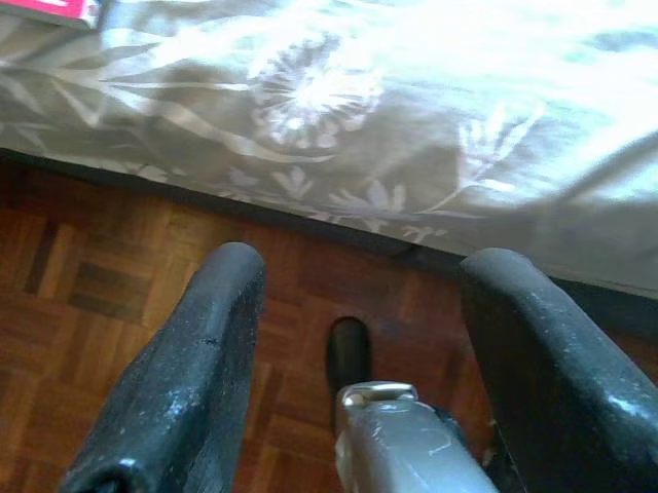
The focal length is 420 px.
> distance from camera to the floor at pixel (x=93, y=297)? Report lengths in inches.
It's about 27.3 inches away.
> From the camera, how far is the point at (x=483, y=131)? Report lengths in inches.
Roughly 10.2 inches from the viewpoint.
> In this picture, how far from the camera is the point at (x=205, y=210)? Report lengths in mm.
Roughly 696 millimeters.
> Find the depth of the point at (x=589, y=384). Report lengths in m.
Close to 0.059 meters.
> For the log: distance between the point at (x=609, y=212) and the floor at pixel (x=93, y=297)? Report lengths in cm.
Estimated: 73.5 centimeters.
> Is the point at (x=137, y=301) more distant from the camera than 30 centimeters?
yes
